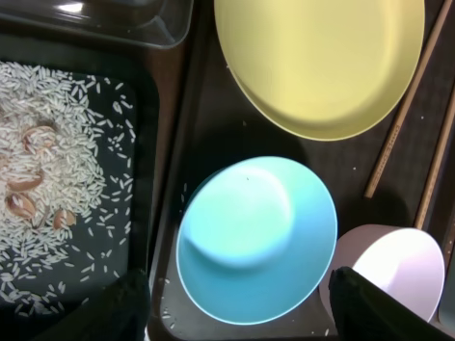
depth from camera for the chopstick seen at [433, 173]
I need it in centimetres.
31.7
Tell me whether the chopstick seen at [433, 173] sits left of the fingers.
no
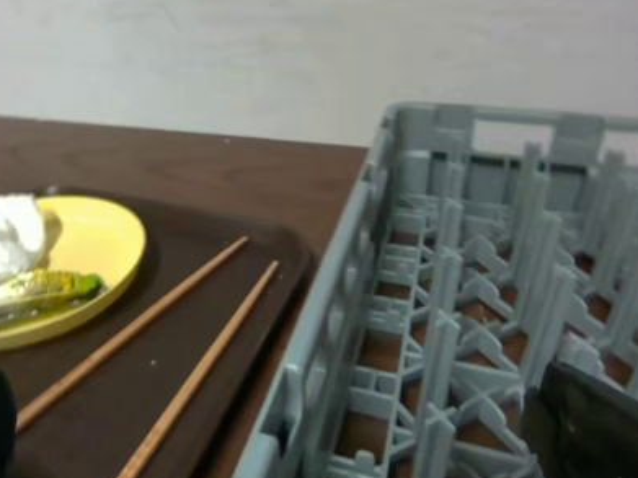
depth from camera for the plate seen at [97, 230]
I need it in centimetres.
45.2
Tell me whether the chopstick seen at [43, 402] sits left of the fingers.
yes
